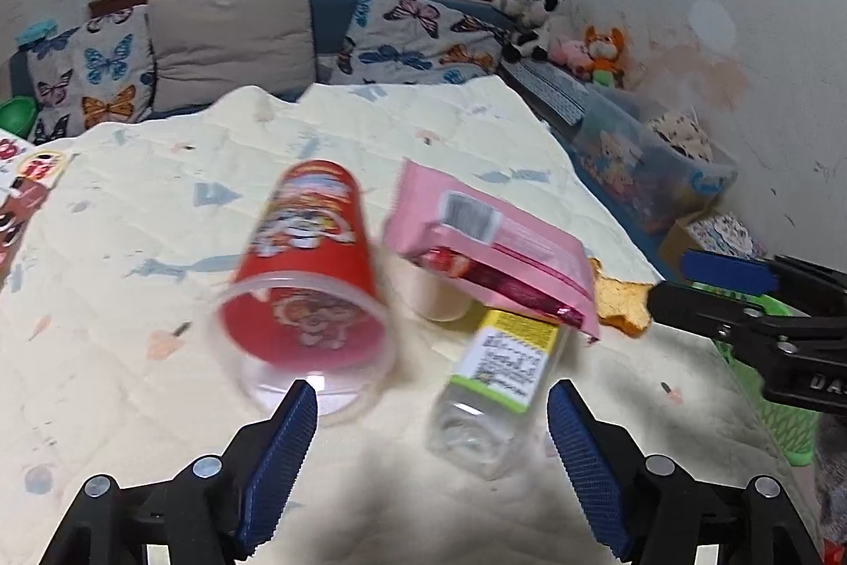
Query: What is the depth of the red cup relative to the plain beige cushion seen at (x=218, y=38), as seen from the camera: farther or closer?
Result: closer
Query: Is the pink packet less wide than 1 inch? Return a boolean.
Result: False
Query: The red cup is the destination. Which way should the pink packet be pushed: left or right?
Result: left
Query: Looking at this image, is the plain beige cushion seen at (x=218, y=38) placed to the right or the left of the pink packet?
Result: left
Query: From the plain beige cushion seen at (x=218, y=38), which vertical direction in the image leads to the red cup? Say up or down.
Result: down
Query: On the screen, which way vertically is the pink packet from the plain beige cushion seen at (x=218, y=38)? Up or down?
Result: down
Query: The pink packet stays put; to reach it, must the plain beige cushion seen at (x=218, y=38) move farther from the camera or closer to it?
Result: closer
